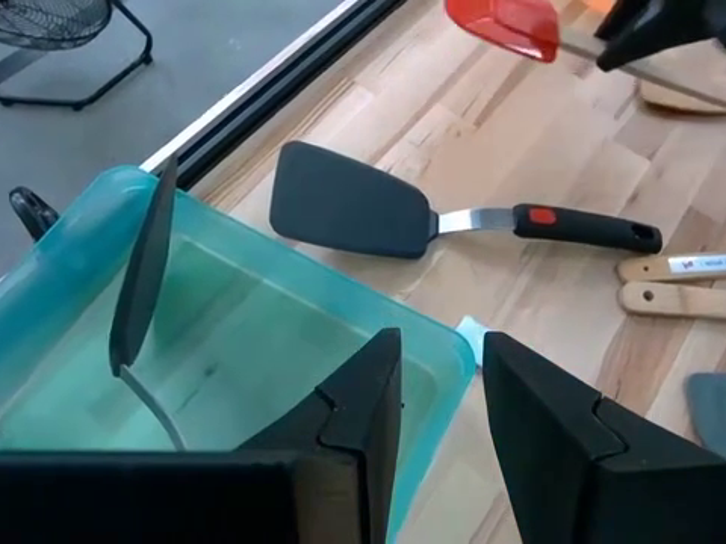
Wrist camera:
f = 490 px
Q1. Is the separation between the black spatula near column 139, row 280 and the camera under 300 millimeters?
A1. yes

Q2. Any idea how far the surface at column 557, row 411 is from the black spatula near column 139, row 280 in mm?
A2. 233

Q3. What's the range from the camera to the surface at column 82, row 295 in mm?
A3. 334

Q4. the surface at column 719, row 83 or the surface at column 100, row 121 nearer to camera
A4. surface at column 719, row 83

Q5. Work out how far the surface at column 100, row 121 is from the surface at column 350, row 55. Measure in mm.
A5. 1297

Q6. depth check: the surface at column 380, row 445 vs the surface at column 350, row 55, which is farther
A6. surface at column 350, row 55

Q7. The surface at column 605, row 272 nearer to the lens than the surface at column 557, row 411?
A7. no

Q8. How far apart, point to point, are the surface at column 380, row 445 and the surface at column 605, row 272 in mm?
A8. 342

